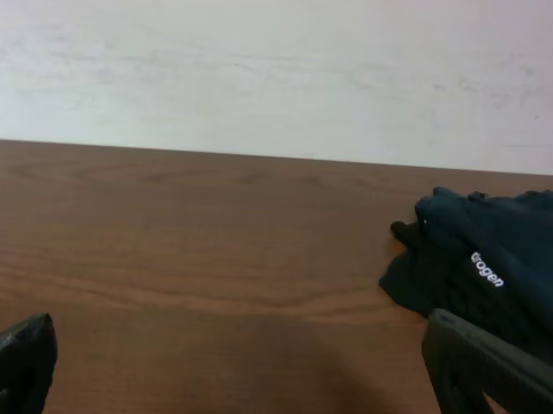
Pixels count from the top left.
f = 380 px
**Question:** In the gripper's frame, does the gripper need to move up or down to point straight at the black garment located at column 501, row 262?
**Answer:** Move the gripper down.

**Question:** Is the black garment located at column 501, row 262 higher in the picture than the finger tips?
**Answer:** Yes.

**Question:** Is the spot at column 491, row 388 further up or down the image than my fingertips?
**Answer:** The spot at column 491, row 388 is further down in the image.

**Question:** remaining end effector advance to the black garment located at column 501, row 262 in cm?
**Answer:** About 19.9 centimeters along the axis.

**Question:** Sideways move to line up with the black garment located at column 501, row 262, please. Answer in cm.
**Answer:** Around 22.7 centimeters to the right.

